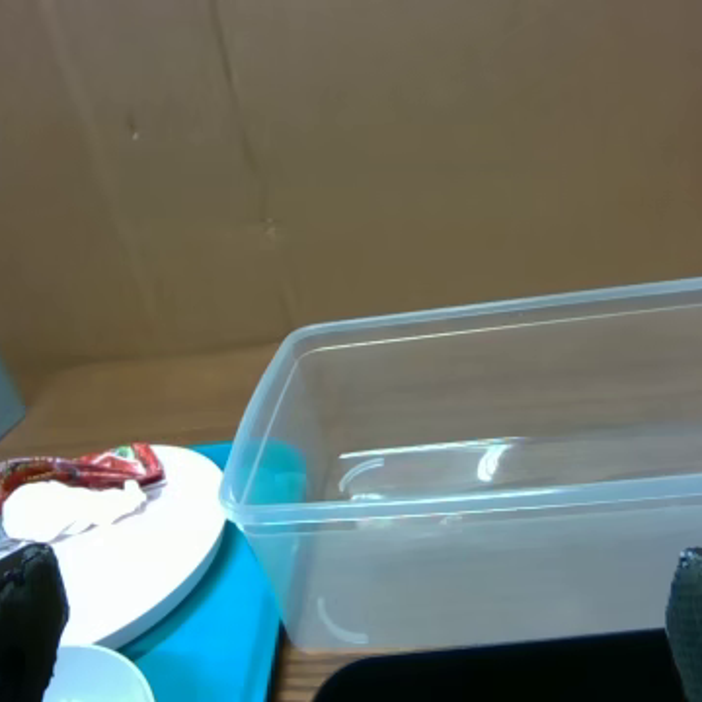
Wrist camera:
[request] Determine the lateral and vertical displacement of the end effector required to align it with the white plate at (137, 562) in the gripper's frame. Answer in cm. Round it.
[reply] 13 centimeters to the left; 20 centimeters down
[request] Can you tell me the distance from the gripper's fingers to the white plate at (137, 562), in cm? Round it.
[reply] 32 centimeters
